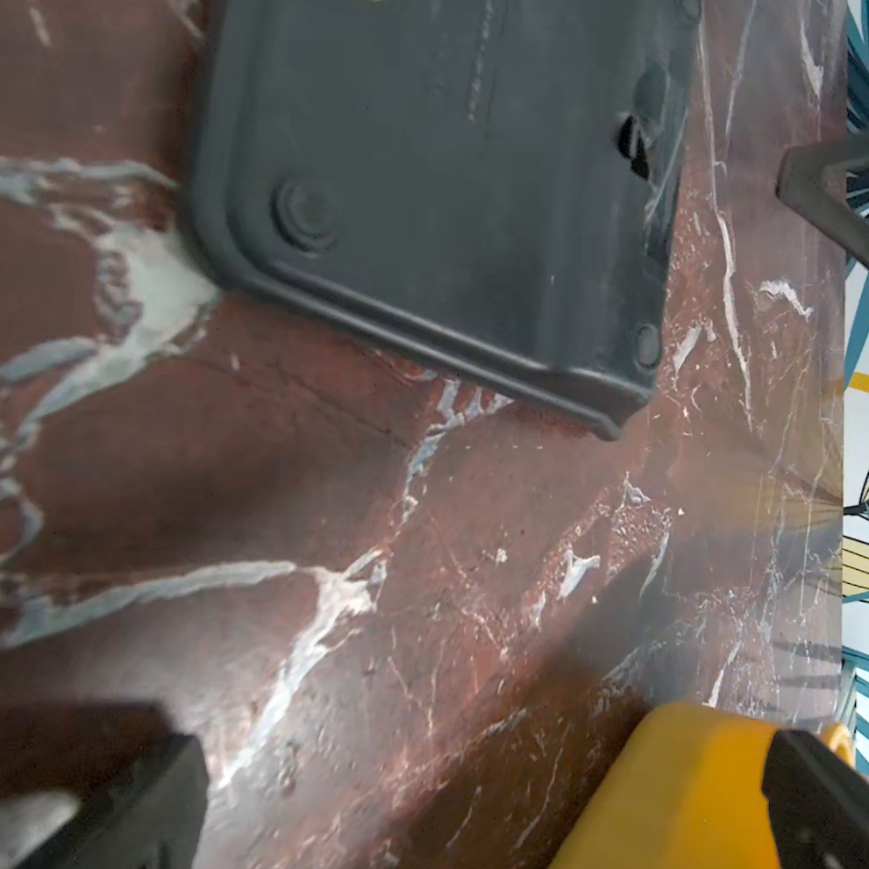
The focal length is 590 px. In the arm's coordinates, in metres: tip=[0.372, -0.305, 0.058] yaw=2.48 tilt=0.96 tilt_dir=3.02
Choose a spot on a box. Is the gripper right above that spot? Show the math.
Box: pixel (672, 838)
Where the gripper would land: (333, 683)
Offset right in the picture ≈ 0.090 m
Offset up in the picture ≈ -0.065 m
Picture right, in the arm's axes = (cos(yaw), sin(yaw)) = (cos(2.48), sin(2.48)) = (-0.789, 0.614)
Picture up, in the arm's axes = (-sin(yaw), cos(yaw)) = (-0.614, -0.789)
Move = offset right * picture right + offset up * picture up = 0.090 * (-0.789, 0.614) + (-0.065) * (-0.614, -0.789) = (-0.031, 0.107) m
Target = tip + move = (0.372, -0.305) + (-0.031, 0.107) = (0.341, -0.198) m
Distance to move = sqrt((-0.031)^2 + 0.107^2) = 0.111 m
Lined up (within 0.02 m)? 0.111 >= 0.02, so no
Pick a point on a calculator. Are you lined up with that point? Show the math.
Calculator: pixel (446, 146)
Where the gripper would land: (333, 683)
Offset right in the picture ≈ 0.012 m
Offset up in the picture ≈ 0.099 m
Picture right, in the arm's axes = (cos(yaw), sin(yaw)) = (cos(2.48), sin(2.48)) = (-0.789, 0.614)
Picture up, in the arm's axes = (-sin(yaw), cos(yaw)) = (-0.614, -0.789)
Move = offset right * picture right + offset up * picture up = 0.012 * (-0.789, 0.614) + 0.099 * (-0.614, -0.789) = (-0.070, -0.071) m
Target = tip + move = (0.372, -0.305) + (-0.070, -0.071) = (0.302, -0.376) m
Distance to move = sqrt((-0.070)^2 + (-0.071)^2) = 0.100 m
Lined up (within 0.02 m)? 0.100 >= 0.02, so no
